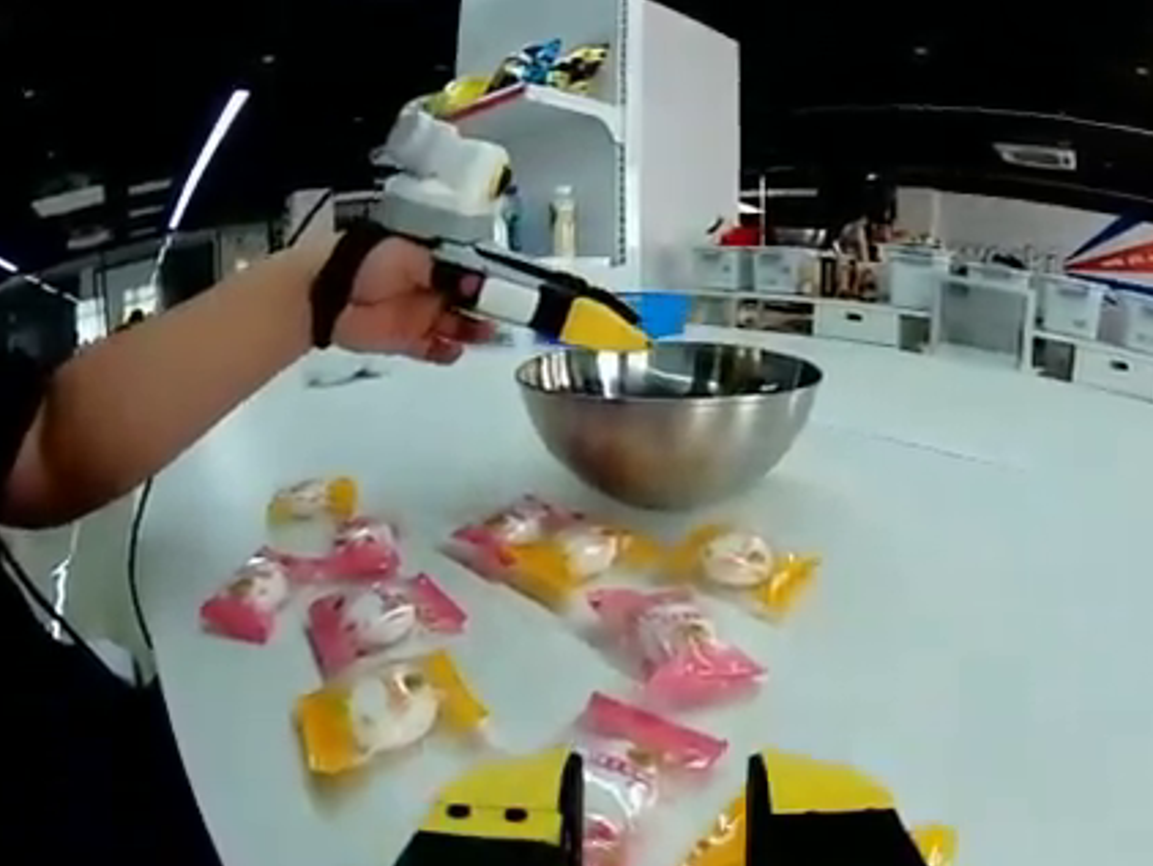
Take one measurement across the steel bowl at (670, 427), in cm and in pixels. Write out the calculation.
Actual size ≈ 15.5 cm
Edge pixels: (536, 426), (801, 426)
Size in the image = 801 - 536 = 265 px
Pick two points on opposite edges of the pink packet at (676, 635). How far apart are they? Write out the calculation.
Actual size ≈ 3.6 cm
Edge pixels: (641, 670), (704, 609)
Size in the image = √((704 - 641)² + (670 - 609)²) = 88 px
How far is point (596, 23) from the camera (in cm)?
108.7
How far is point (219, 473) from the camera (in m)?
0.448
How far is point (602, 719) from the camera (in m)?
0.192
